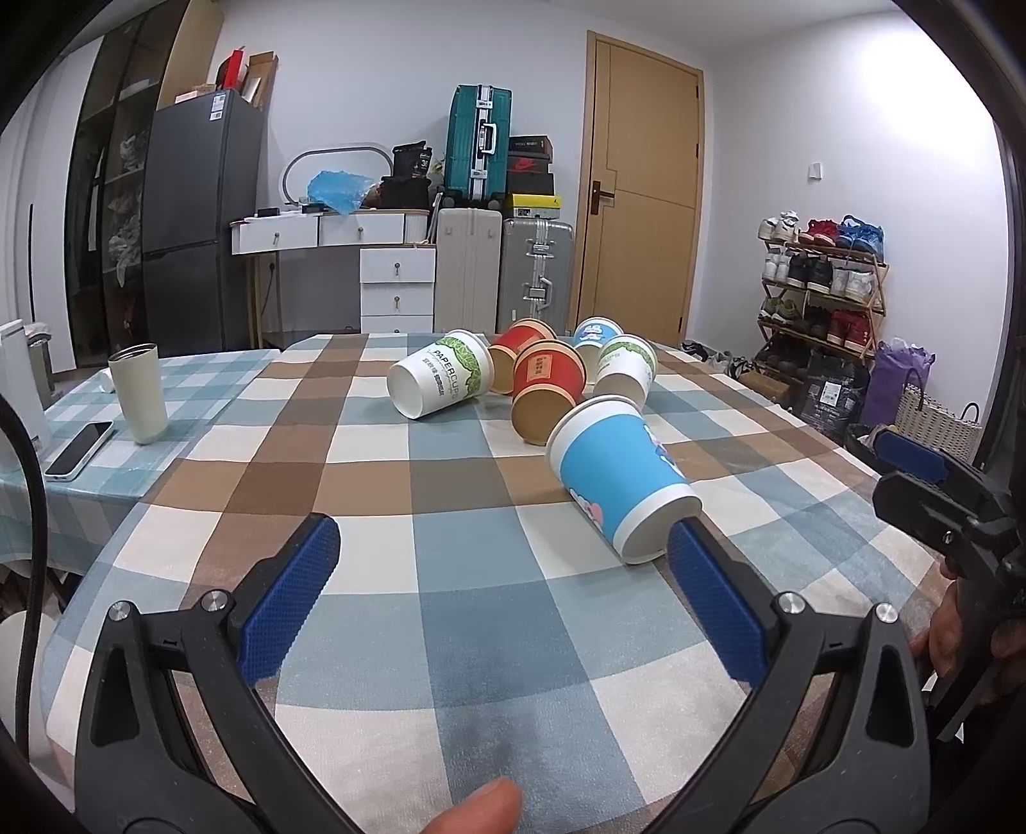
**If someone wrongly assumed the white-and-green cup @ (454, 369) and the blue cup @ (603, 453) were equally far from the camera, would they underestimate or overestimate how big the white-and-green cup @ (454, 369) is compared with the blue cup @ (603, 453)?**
underestimate

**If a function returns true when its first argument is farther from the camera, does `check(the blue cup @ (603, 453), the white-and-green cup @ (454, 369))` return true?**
no

